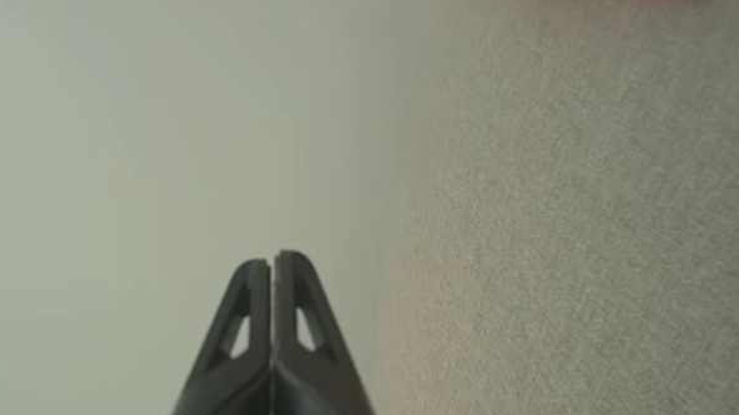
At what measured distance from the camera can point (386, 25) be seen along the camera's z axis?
74.6 centimetres

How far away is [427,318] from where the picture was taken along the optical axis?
40.8 centimetres

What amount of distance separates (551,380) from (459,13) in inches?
8.07

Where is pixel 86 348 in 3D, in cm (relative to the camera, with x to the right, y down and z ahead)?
(-42.1, 21.1, 86.7)

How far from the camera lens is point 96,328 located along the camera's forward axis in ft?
2.807

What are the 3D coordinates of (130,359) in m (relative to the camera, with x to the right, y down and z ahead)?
(-0.363, 0.231, 0.896)

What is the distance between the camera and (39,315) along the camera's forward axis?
819 mm

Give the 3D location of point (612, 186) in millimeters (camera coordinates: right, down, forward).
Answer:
(82, -7, 228)

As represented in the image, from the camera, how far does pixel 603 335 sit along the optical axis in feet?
0.767

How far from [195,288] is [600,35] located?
0.731 m

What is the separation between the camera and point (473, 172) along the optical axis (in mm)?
338

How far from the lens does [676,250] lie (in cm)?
20.1

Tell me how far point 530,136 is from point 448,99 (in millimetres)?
102

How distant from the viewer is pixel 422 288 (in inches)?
16.45

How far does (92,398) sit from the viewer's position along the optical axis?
3.005 ft
